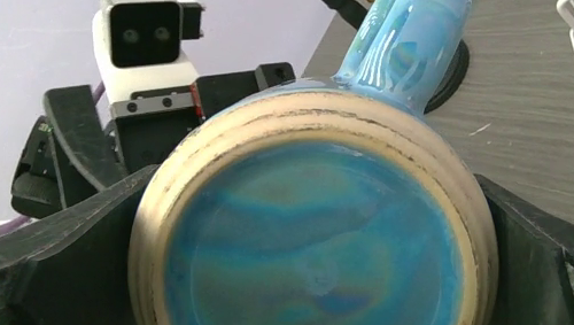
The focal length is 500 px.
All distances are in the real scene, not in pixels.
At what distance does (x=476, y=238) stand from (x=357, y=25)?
1.491ft

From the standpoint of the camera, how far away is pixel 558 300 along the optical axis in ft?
0.27

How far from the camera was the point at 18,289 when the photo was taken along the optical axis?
0.251ft

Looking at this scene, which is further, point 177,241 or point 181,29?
point 181,29

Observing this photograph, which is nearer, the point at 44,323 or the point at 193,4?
the point at 44,323

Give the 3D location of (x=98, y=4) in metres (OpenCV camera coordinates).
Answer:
(-0.284, -0.240, 0.753)

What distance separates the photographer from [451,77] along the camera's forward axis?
0.53 meters

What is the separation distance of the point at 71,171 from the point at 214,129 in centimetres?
16.7

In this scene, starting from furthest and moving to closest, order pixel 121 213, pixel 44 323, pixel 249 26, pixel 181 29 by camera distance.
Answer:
1. pixel 249 26
2. pixel 181 29
3. pixel 121 213
4. pixel 44 323

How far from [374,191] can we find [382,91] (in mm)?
30

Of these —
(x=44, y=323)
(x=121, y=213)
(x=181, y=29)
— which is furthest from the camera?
(x=181, y=29)

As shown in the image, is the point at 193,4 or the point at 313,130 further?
the point at 193,4

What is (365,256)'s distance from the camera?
10.0cm

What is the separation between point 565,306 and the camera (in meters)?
0.08

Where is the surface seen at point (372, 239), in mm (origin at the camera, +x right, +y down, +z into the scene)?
(17, 15, 100)

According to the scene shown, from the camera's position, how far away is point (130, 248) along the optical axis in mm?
113

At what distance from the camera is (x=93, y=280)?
0.326ft

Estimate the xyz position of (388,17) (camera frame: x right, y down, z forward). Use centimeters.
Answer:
(2.5, -3.6, 11.9)

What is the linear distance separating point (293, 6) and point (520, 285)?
85.3 cm

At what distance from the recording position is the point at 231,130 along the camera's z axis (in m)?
0.10

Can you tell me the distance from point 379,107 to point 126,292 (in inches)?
2.73

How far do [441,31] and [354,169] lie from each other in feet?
0.15

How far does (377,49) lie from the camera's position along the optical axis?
119mm
